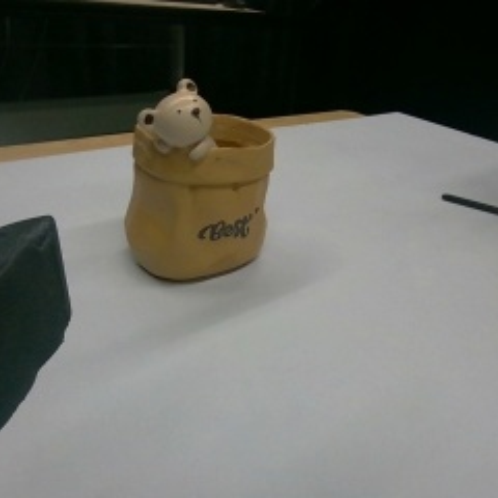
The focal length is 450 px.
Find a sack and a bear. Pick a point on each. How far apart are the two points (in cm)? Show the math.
Sack: pixel (194, 212), depth ~ 23.2 cm
Bear: pixel (179, 119), depth ~ 20.3 cm
Gap across the image ~ 4.0 cm
Depth gap = 23.2 - 20.3 = 2.9 cm
Distance = sqrt(gap across the image**2 + depth gap**2) = sqrt(4.0**2 + 2.9**2) = 4.9 cm
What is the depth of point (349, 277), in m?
0.278
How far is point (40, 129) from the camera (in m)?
1.634
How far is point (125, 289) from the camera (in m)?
0.245
